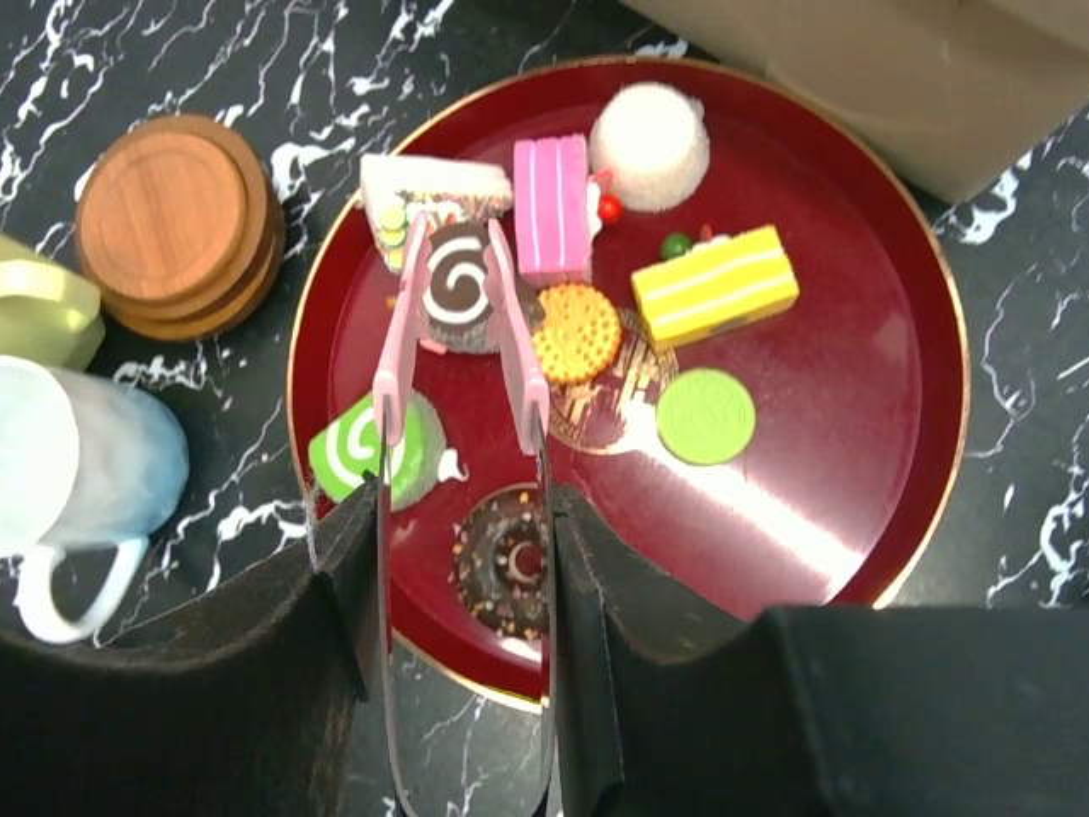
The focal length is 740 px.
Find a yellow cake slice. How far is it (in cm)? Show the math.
Location: (720, 288)
Edges: (640, 312), (790, 262)
Apparent span = sqrt((790 - 640)^2 + (312 - 262)^2) = 158 px
Real span ≈ 6.7 cm
Distance from the camera = focal length * real span / apparent span = 740 * 6.7 / 158 = 31.4 cm
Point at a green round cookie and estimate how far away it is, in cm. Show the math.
Location: (705, 404)
Edges: (657, 417), (754, 417)
Apparent span = 754 - 657 = 97 px
Real span ≈ 4.2 cm
Distance from the camera = focal length * real span / apparent span = 740 * 4.2 / 97 = 32.0 cm
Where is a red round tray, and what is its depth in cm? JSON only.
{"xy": [795, 526], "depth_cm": 32.7}
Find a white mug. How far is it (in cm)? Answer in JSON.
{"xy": [48, 450], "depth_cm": 32.8}
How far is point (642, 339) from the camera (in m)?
0.349
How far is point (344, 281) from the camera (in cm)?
37.9
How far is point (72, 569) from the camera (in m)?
0.401
